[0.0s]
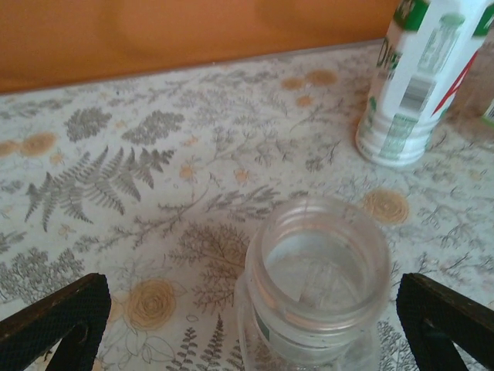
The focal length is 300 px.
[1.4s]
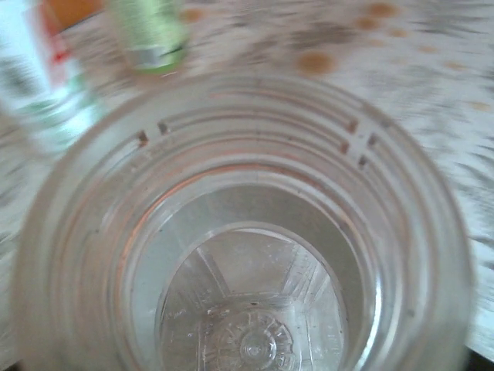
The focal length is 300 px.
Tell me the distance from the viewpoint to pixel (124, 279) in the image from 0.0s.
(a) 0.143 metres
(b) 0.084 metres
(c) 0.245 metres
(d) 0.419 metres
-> c
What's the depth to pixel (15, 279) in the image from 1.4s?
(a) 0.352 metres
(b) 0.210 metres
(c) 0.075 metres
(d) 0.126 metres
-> b
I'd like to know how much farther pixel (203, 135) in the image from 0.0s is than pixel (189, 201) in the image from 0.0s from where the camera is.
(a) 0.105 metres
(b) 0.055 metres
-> b
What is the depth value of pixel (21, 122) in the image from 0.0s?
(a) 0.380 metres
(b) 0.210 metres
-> a
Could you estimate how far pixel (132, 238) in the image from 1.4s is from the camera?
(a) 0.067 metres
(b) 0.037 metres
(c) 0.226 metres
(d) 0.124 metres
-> c
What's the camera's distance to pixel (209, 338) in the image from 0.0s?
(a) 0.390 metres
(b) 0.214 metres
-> b
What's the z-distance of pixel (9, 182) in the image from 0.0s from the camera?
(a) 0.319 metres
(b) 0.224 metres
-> a
